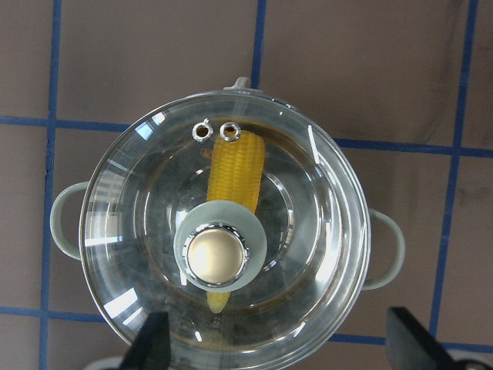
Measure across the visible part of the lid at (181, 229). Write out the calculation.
True span ~ 24.1 cm
Edges: (80, 231), (368, 228)
Span in the image = sqrt((368 - 80)**2 + (231 - 228)**2) = 288 px
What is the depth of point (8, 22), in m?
0.421
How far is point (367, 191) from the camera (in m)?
0.425
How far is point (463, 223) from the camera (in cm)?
42.5
